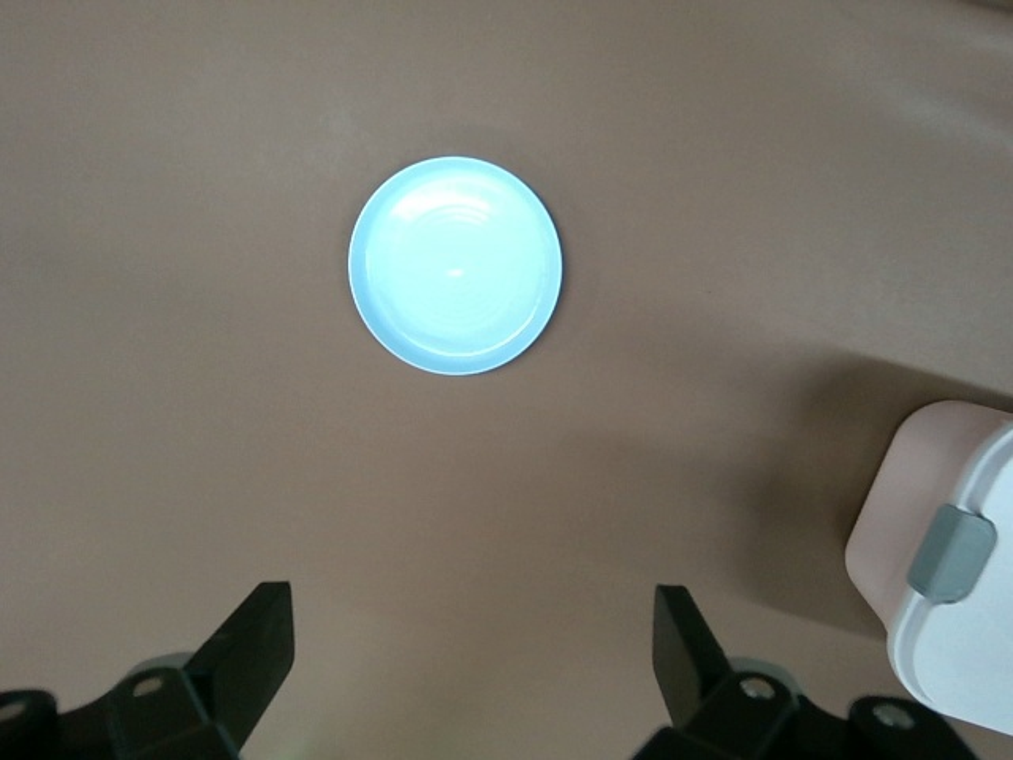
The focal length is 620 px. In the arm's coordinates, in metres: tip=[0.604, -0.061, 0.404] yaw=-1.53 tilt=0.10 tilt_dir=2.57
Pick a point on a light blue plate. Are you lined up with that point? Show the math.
Light blue plate: at (455, 257)
Where the gripper would land: (526, 379)
Error right in the picture ≈ -0.060 m
Error up in the picture ≈ 0.112 m
Picture right, in the arm's axes = (cos(yaw), sin(yaw)) = (cos(-1.53), sin(-1.53)) = (0.041, -0.999)
Picture up, in the arm's axes = (-sin(yaw), cos(yaw)) = (0.999, 0.041)
Move = error right × picture right + error up × picture up = -0.060 × (0.041, -0.999) + 0.112 × (0.999, 0.041) = (0.109, 0.065) m
Goal = tip + move = (0.604, -0.061) + (0.109, 0.065) = (0.713, 0.004) m
Length of the move = √(0.109² + 0.065²) = 0.127 m
Lined up (within 0.02 m)? 0.127 ≥ 0.02, so no
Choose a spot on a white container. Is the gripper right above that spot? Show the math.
White container: at (929, 547)
Where the gripper would land: (526, 379)
Error right in the picture ≈ 0.282 m
Error up in the picture ≈ -0.098 m
Picture right, in the arm's axes = (cos(yaw), sin(yaw)) = (cos(-1.53), sin(-1.53)) = (0.041, -0.999)
Picture up, in the arm's axes = (-sin(yaw), cos(yaw)) = (0.999, 0.041)
Move = error right × picture right + error up × picture up = 0.282 × (0.041, -0.999) + (-0.098) × (0.999, 0.041) = (-0.086, -0.286) m
Goal = tip + move = (0.604, -0.061) + (-0.086, -0.286) = (0.518, -0.347) m
Length of the move = √((-0.086)² + (-0.286)²) = 0.299 m
Lined up (within 0.02 m)? 0.299 ≥ 0.02, so no
